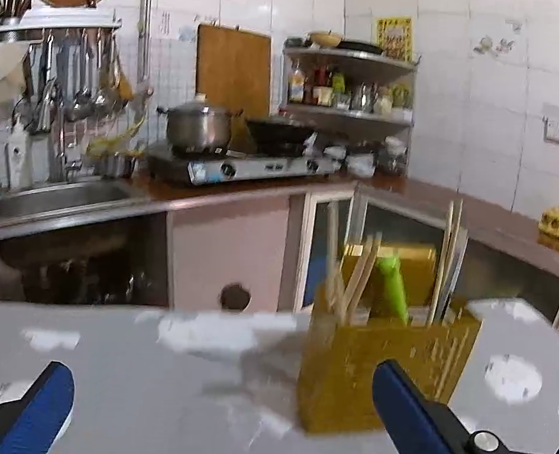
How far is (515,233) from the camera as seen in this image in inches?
45.99

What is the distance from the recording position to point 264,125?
149.5 centimetres

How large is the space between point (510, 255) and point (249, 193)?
3.254ft

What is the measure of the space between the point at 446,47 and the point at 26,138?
2.054 metres

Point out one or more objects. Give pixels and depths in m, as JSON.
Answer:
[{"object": "yellow perforated utensil holder", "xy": [344, 375], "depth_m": 0.287}, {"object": "grey clouded tablecloth", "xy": [162, 407], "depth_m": 0.311}, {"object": "green-handled utensil", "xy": [391, 288], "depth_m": 0.337}, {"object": "stove", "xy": [238, 164], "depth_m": 1.246}, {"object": "sink", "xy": [54, 199], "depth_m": 0.986}]

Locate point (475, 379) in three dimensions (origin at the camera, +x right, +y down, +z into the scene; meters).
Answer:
(0.263, 0.186, 0.398)

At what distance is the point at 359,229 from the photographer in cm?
165.1

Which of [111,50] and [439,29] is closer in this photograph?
[111,50]

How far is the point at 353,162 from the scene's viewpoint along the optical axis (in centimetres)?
185.2

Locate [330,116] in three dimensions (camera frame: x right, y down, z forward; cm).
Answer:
(31.3, -65.2, 209.2)

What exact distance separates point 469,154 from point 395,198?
2.108ft

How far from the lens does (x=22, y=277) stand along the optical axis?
126.6cm

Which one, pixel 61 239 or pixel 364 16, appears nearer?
pixel 61 239

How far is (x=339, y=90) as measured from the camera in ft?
6.263

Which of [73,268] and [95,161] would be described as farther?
[95,161]

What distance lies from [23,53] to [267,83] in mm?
1203

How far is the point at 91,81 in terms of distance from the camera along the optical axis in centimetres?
122.2

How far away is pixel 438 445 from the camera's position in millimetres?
69
